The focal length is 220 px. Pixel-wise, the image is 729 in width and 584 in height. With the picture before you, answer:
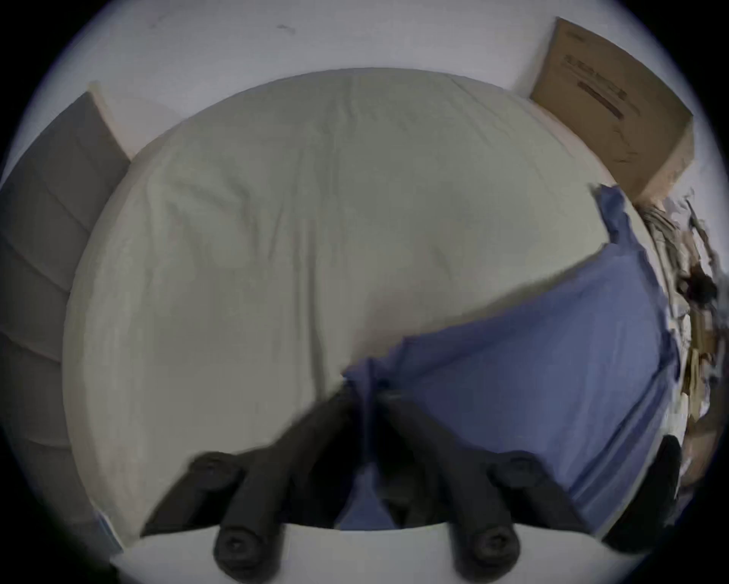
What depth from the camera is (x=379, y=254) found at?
14.7 cm

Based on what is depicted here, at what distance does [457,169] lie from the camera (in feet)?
0.60

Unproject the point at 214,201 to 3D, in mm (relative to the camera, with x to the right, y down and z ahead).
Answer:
(-156, -95, 176)

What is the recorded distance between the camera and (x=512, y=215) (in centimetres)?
16.2

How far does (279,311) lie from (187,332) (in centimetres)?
8.3

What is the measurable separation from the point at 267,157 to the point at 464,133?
249 mm

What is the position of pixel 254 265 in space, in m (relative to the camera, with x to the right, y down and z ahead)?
(-0.082, -0.020, 0.146)

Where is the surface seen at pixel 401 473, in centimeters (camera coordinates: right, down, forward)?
(1.4, 6.9, 6.3)

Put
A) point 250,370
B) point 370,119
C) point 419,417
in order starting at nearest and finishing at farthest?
point 419,417 < point 250,370 < point 370,119

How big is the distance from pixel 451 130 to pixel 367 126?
110 millimetres

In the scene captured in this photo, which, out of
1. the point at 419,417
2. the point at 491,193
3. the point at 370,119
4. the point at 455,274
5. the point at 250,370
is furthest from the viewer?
the point at 370,119

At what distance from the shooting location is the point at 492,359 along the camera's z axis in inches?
5.87

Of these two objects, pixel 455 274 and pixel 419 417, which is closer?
pixel 419 417

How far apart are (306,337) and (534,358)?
188 millimetres

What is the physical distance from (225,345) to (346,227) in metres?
0.12

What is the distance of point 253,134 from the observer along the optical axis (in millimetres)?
227

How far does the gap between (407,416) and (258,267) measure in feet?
0.45

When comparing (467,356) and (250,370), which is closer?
(250,370)

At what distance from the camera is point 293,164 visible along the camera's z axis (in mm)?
188

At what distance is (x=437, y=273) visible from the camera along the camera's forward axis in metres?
0.14

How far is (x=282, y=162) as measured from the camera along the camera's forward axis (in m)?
0.19

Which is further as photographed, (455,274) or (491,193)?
(491,193)

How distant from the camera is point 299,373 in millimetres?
120
